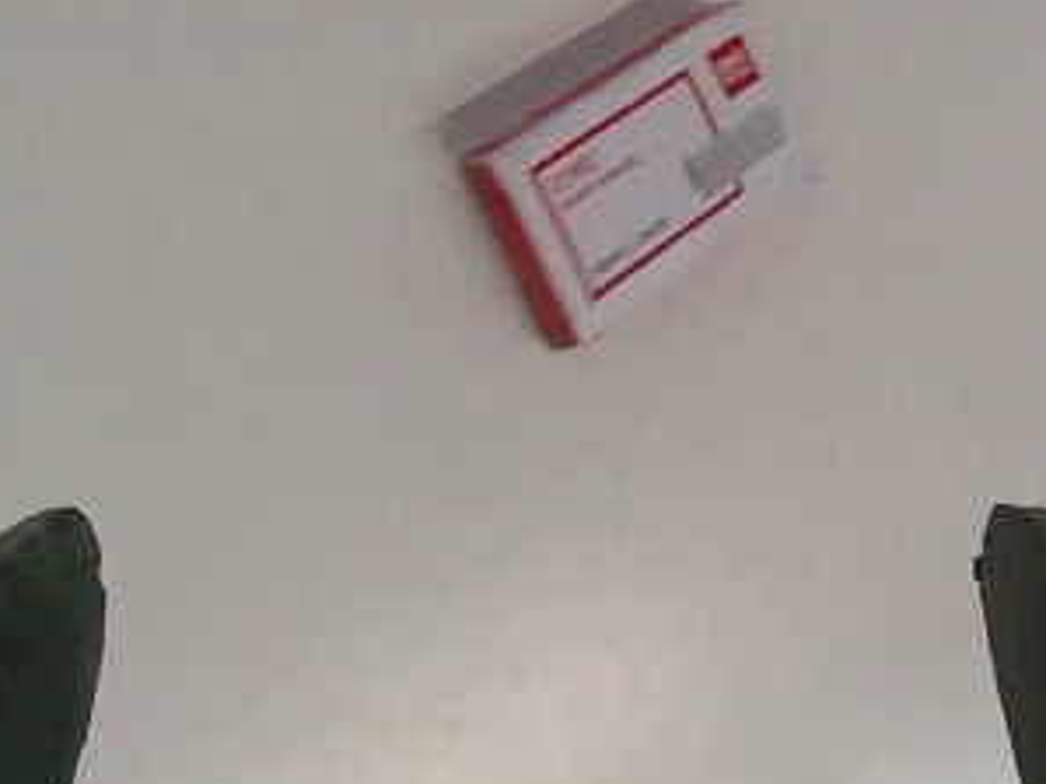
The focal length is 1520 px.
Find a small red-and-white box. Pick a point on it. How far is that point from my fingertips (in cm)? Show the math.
Where the fingertips would meet: at (540, 546), depth ≈ 14.9 cm
Small red-and-white box: at (627, 180), depth ≈ 28.4 cm
Forward = object depth − fingertip depth = 28.4 − 14.9 = 13.5 cm
Right of the fingertips ≈ 1.4 cm
Down from the fingertips ≈ -5.3 cm
Total distance = √(forward² + right² + down²) = √(13.5² + 1.4² + (-5.3)²) = 14.6 cm
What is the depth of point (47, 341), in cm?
22.5
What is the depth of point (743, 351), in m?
0.305
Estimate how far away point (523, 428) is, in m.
0.275
